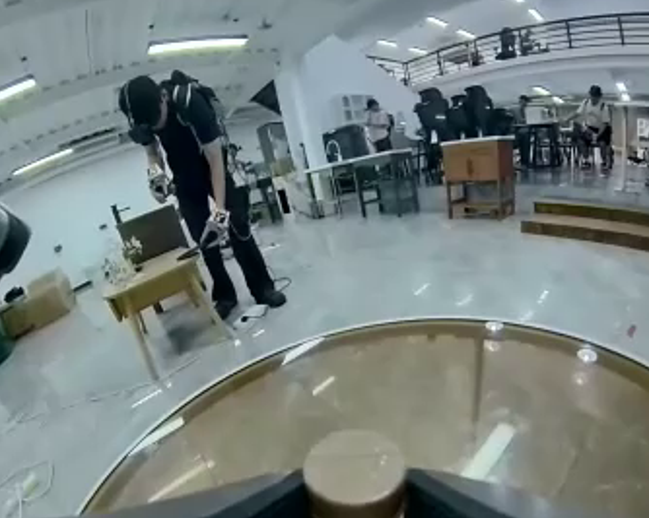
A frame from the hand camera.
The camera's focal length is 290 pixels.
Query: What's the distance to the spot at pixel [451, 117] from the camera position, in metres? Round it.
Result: Roughly 3.30 m
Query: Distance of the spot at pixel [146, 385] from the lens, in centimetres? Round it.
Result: Roughly 123 cm
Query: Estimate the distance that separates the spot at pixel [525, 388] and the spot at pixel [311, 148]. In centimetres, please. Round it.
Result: Roughly 480 cm
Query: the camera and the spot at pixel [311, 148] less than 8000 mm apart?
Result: Yes
